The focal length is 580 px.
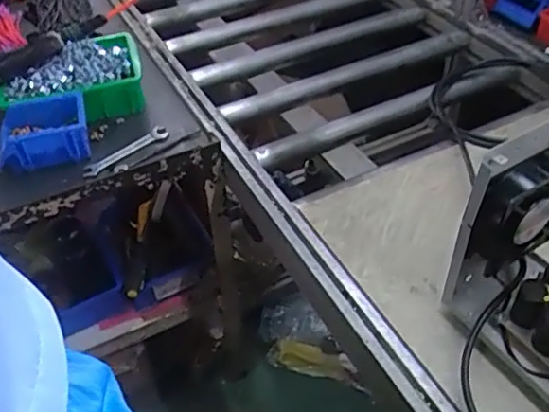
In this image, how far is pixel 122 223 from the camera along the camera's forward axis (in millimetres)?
1335

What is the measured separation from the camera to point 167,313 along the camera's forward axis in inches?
47.64

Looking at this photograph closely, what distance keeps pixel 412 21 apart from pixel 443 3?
7.8 cm

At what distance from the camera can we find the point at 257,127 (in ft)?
4.600

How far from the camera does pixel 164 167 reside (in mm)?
959

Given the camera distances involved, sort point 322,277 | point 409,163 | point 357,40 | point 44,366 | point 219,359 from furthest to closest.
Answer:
1. point 219,359
2. point 357,40
3. point 409,163
4. point 322,277
5. point 44,366

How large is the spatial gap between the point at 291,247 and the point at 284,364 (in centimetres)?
71.3

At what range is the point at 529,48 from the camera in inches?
44.57

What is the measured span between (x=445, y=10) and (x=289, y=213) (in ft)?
2.385

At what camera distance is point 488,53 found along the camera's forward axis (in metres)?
1.178

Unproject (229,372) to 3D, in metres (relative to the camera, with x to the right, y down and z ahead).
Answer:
(-0.113, 0.417, 1.450)

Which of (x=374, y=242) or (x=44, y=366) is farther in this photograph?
(x=374, y=242)

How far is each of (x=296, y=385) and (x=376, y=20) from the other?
894 millimetres

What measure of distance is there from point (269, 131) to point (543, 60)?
60.5 cm

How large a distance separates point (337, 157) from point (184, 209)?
36.4cm

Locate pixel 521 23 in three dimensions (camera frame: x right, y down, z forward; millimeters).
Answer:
(484, -359, 1142)

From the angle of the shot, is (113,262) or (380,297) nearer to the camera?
(380,297)

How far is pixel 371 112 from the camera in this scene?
3.535 feet

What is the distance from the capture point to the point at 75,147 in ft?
3.083

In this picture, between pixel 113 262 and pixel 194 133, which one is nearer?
pixel 194 133

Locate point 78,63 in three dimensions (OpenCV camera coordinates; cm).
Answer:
(-35.1, -25.3, 104.3)

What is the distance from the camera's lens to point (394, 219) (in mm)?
859

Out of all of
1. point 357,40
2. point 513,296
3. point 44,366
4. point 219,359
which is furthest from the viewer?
point 219,359
